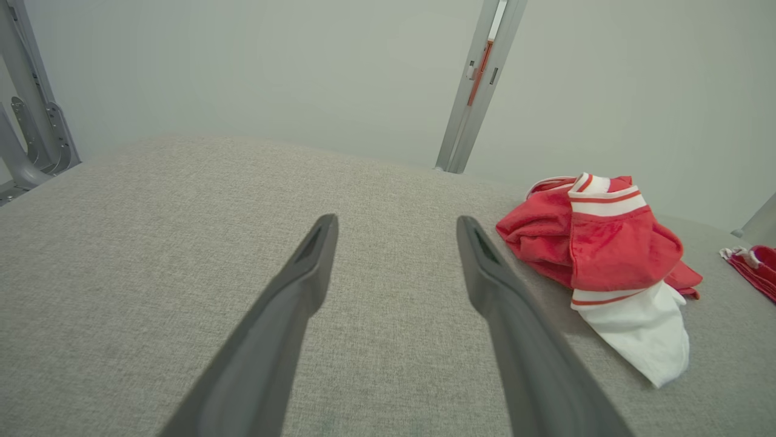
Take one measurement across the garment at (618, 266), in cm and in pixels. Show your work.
Actual span ≈ 9.0 cm
Edges: (577, 311), (659, 224)
Apparent span = √((659 - 577)² + (311 - 224)²) = 120 px
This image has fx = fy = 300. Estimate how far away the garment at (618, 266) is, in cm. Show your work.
Distance from the camera = focal length · actual span / apparent span = 300 · 9.0 / 120 = 22.5 cm
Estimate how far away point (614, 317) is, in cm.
21.8
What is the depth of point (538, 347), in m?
0.061
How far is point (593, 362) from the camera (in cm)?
21.5
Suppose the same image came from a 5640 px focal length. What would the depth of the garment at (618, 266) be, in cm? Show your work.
Distance from the camera = focal length · actual span / apparent span = 5640 · 9.0 / 120 = 423.0 cm
